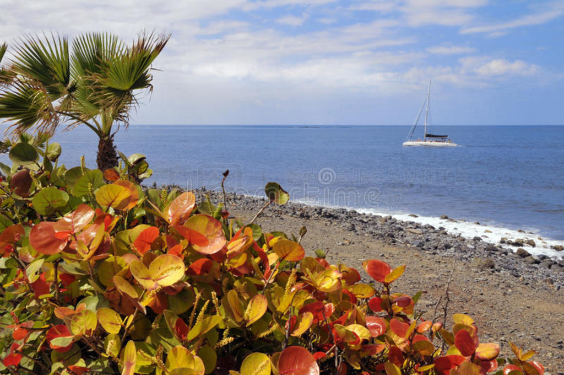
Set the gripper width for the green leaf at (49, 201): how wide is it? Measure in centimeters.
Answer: 13.9 cm.
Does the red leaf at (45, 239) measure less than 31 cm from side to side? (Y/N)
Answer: Y.
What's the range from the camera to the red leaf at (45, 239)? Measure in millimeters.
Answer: 1808 mm.
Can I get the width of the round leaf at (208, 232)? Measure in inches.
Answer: 5.9 in.
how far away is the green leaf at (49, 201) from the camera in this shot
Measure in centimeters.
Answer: 196.1 cm.
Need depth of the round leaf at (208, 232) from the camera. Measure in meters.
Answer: 1.798 m.
